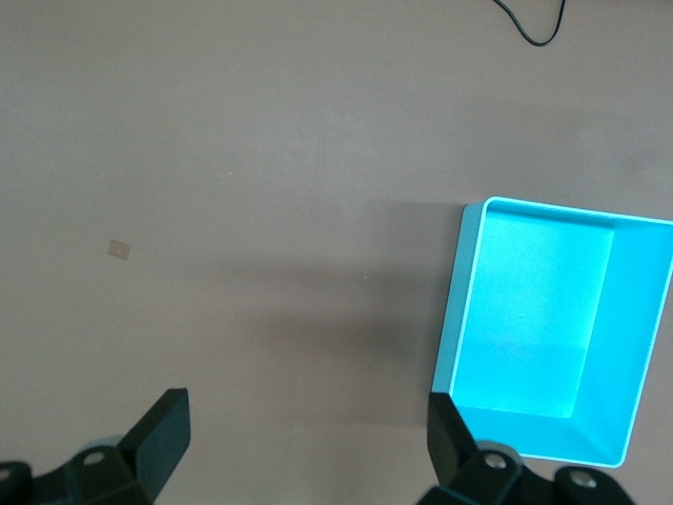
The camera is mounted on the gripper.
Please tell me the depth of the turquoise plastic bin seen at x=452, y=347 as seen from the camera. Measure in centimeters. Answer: Around 52.4 cm.
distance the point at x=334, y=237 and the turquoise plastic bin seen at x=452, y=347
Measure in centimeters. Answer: Around 21.6 cm.
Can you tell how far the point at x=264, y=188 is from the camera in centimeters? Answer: Around 56.5 cm.
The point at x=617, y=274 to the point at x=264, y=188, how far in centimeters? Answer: Around 50.6 cm.
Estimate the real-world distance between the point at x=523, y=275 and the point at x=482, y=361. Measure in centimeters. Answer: Around 14.0 cm.
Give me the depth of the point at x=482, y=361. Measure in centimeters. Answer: Around 60.1 cm.
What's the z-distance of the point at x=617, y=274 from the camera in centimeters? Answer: Around 56.3 cm.
